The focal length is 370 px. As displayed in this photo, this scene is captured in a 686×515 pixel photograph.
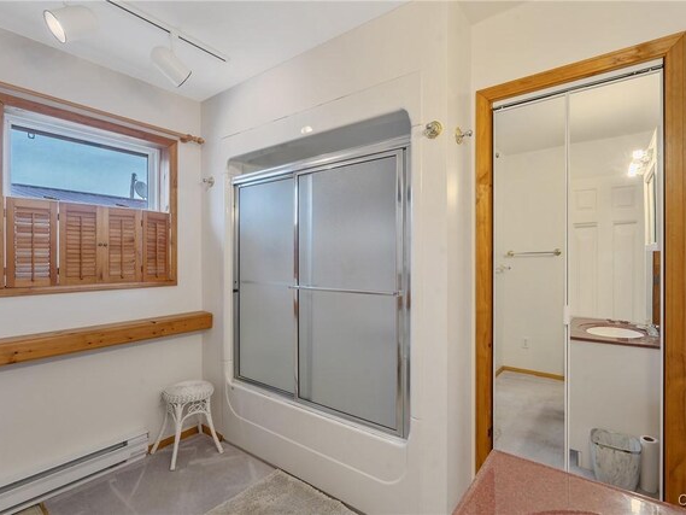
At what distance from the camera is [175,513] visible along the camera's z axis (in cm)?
197

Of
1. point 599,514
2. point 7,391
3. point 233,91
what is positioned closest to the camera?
point 599,514

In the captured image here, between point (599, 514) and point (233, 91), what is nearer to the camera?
point (599, 514)

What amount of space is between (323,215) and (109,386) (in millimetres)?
1763

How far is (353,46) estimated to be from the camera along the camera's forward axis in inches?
77.7

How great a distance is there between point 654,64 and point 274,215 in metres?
2.02

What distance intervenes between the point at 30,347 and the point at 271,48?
6.98 feet

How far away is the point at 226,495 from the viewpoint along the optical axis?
6.91 feet

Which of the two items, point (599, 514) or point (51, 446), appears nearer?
point (599, 514)

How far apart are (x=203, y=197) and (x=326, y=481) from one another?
215 centimetres

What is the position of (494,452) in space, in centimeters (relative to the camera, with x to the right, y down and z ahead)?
(46, 59, 112)

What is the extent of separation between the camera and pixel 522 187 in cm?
184

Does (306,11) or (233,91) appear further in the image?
(233,91)

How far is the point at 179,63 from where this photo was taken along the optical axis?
1958 mm

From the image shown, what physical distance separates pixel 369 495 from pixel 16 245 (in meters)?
2.32

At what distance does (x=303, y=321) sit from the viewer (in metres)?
2.31

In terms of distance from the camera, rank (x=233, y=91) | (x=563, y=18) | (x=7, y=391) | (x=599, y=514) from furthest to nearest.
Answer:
(x=233, y=91) > (x=7, y=391) > (x=563, y=18) > (x=599, y=514)

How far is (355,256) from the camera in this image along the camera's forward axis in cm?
208

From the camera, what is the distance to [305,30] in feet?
6.57

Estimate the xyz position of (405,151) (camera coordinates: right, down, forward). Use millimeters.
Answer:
(315, -535, 1880)

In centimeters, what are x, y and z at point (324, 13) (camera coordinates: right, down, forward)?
(-9, -122, 187)

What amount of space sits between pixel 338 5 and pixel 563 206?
4.74 feet

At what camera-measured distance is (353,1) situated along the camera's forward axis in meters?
1.79
